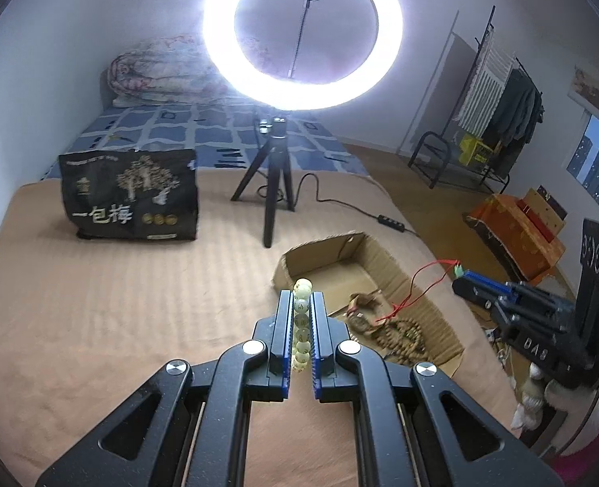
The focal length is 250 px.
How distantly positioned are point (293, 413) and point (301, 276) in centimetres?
20.0

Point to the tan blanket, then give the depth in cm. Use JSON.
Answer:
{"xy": [97, 304], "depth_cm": 24.9}

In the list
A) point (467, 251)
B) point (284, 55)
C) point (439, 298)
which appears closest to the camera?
point (284, 55)

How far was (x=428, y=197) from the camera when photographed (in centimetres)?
158.6

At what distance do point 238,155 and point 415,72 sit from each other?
1808 millimetres

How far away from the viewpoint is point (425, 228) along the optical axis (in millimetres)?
1283

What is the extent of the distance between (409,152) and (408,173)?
0.49 meters

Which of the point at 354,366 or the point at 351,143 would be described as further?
the point at 351,143

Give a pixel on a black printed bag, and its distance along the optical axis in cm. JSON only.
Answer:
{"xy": [133, 195], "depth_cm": 30.2}

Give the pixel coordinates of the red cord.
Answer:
(415,288)

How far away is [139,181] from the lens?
0.29 meters

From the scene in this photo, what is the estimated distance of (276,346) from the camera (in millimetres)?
77

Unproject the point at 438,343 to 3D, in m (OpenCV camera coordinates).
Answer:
(0.211, 0.154, 0.313)

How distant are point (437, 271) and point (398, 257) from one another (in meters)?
0.11

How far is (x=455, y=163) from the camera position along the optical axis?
1.76m

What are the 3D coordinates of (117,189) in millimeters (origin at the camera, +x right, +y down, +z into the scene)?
(-268, -77, 286)

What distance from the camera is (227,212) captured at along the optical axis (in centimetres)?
44.9

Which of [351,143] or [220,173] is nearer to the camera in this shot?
[220,173]

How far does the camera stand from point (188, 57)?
715mm

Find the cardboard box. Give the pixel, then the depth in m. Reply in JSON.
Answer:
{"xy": [395, 263], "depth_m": 0.369}

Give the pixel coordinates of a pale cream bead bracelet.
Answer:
(301, 324)

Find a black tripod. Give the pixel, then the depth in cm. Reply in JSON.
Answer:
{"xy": [274, 183], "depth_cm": 38.2}

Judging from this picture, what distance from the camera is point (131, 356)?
8.84 inches
